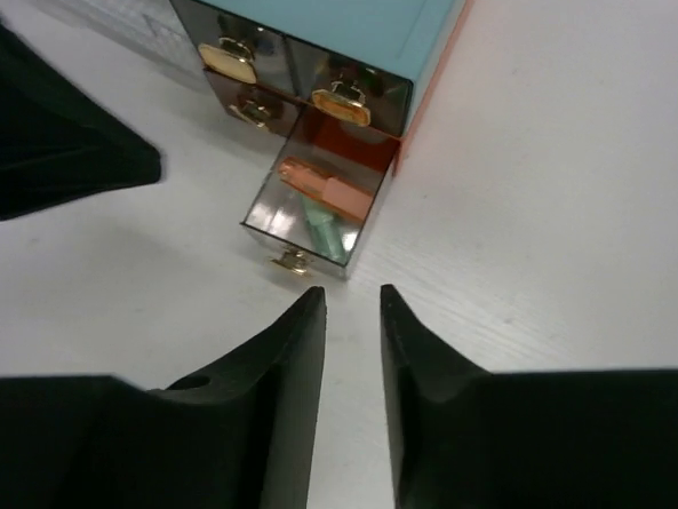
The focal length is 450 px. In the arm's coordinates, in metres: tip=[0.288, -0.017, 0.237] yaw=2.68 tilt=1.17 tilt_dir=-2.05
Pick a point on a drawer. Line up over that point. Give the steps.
Drawer: at (265, 109)
Going straight down, the gripper lands at: (355, 343)
Offset right in the image ~ -0.070 m
Offset up in the image ~ 0.179 m
Image right, in the arm's axes = (cos(yaw), sin(yaw)) = (cos(2.68), sin(2.68)) = (-0.895, 0.445)
Image up, in the arm's axes = (-sin(yaw), cos(yaw)) = (-0.445, -0.895)
Move = offset right * image right + offset up * image up = -0.070 * (-0.895, 0.445) + 0.179 * (-0.445, -0.895) = (-0.017, -0.191) m
New position = tip + move = (0.288, -0.017) + (-0.017, -0.191) = (0.271, -0.208) m
Length of the move = sqrt((-0.017)**2 + (-0.191)**2) = 0.192 m
Lined up already (within 0.02 m)? 0.192 >= 0.02, so no
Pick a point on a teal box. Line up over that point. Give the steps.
Teal box: at (347, 37)
Going straight down, the gripper lands at: (355, 343)
Offset right in the image ~ -0.003 m
Offset up in the image ~ 0.161 m
Image right, in the arm's axes = (cos(yaw), sin(yaw)) = (cos(2.68), sin(2.68)) = (-0.895, 0.445)
Image up, in the arm's axes = (-sin(yaw), cos(yaw)) = (-0.445, -0.895)
Move = offset right * image right + offset up * image up = -0.003 * (-0.895, 0.445) + 0.161 * (-0.445, -0.895) = (-0.069, -0.145) m
New position = tip + move = (0.288, -0.017) + (-0.069, -0.145) = (0.219, -0.162) m
Length of the move = sqrt((-0.069)**2 + (-0.145)**2) = 0.161 m
Lined up already (within 0.02 m)? 0.161 >= 0.02, so no
